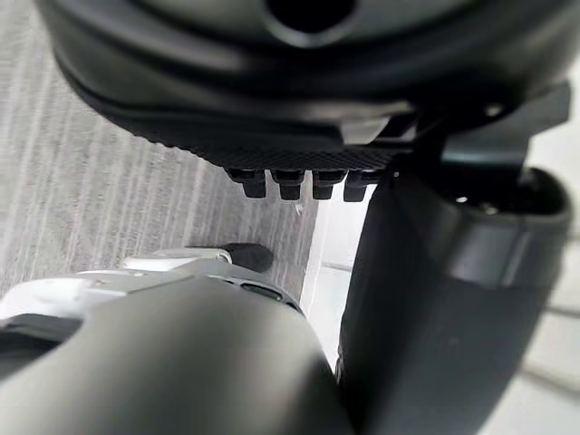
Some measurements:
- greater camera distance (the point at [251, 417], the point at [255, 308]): The point at [255, 308].
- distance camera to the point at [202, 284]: 11.4 centimetres.
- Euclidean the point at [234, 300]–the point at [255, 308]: 0.9 centimetres.
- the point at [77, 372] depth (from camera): 5.9 centimetres.
